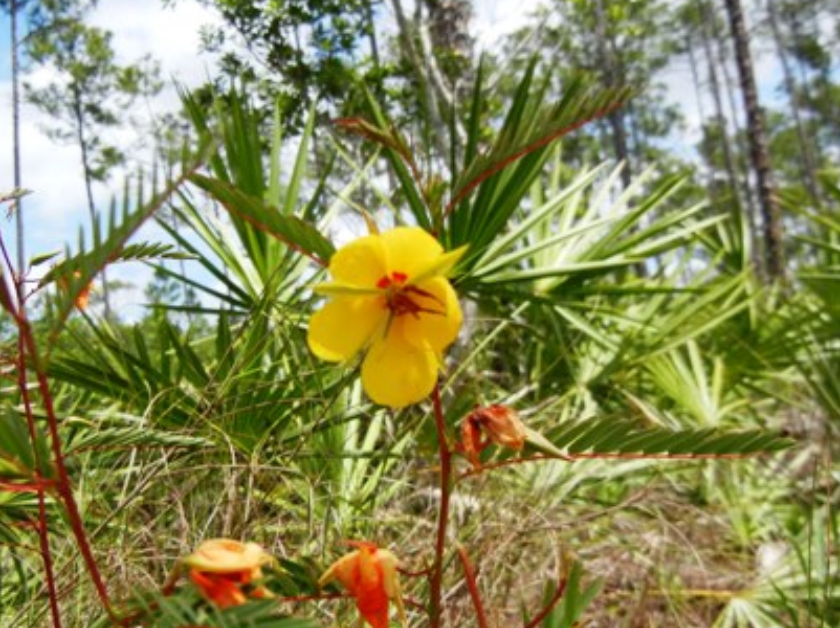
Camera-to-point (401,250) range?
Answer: 255 mm
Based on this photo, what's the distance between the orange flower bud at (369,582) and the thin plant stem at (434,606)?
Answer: 18 mm
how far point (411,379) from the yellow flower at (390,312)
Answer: 16 mm
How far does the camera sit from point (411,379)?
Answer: 257 mm
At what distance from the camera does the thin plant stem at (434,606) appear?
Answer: 244 mm
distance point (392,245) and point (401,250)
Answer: 2 mm
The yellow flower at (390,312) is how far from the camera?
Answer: 258 mm
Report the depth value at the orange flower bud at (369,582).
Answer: 234 mm
